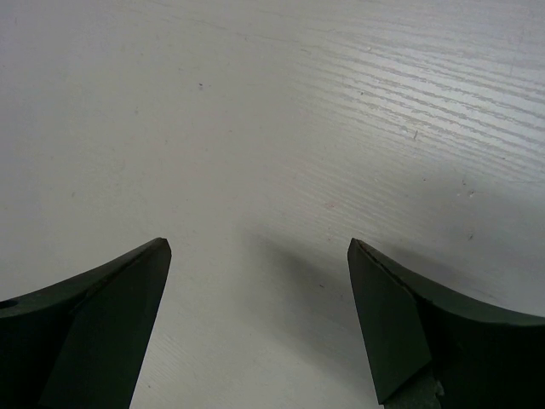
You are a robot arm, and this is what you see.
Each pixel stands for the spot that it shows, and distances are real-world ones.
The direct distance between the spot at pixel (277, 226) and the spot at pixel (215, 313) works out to 93 millimeters.
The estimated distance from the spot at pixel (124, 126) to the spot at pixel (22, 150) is 172 millimeters.
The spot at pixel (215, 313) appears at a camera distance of 261 millimeters.
